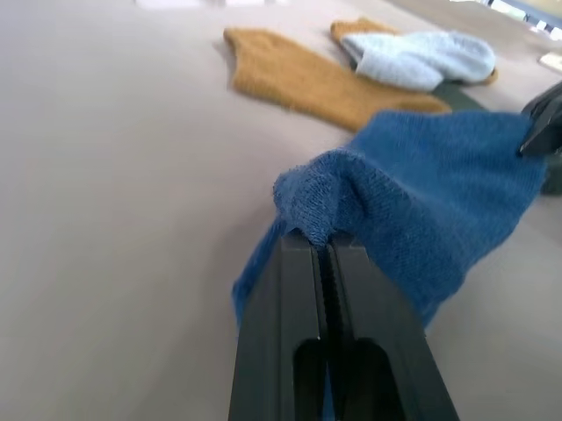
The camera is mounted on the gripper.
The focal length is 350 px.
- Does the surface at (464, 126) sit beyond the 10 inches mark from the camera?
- no
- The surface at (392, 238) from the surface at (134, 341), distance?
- 3.3 inches
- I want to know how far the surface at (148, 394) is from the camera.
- 3.5 inches
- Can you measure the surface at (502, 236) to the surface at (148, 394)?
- 6.5 inches
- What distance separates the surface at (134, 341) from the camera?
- 3.9 inches
